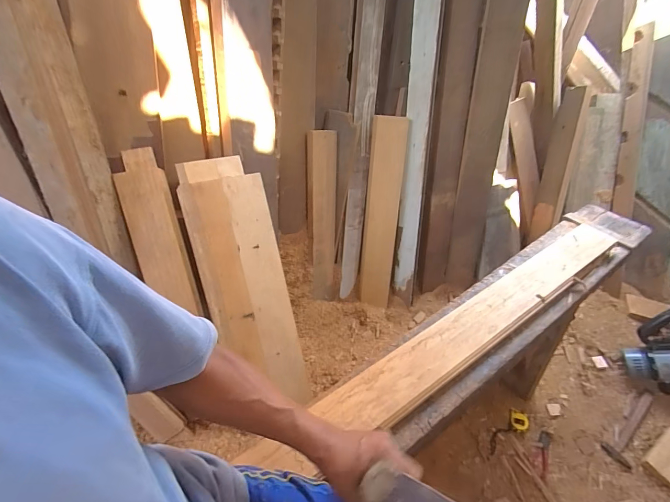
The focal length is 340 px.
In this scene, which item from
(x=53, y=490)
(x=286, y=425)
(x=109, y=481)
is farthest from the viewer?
(x=286, y=425)

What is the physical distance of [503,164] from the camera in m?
1.293

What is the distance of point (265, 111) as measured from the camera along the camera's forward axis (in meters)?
0.835

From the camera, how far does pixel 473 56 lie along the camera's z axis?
1.164m

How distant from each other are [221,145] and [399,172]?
587 mm

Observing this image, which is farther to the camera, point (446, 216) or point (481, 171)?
point (446, 216)

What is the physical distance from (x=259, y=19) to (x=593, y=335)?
158.4 centimetres

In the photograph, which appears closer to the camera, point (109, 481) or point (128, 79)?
point (109, 481)

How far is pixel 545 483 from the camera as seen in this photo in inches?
41.15

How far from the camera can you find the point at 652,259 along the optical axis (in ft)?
4.427

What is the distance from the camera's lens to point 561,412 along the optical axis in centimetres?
116.4

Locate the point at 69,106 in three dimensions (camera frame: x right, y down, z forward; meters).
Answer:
(-0.504, -0.277, 0.649)

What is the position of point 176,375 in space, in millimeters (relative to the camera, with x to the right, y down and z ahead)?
(-170, 134, 369)

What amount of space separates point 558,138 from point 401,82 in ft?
2.420

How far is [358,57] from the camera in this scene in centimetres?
108.1

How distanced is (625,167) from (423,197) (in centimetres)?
91.4

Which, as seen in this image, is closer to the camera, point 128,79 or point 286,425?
point 286,425

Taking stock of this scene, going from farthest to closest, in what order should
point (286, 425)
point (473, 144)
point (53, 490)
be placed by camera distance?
point (473, 144) > point (286, 425) > point (53, 490)

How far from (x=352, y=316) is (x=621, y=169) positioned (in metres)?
1.278

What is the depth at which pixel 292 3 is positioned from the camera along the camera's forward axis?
1.020m

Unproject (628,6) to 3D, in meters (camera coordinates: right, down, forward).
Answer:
(1.202, -1.003, 1.311)

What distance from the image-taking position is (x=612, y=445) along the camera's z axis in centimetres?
108.6

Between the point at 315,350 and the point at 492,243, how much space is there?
2.738 ft
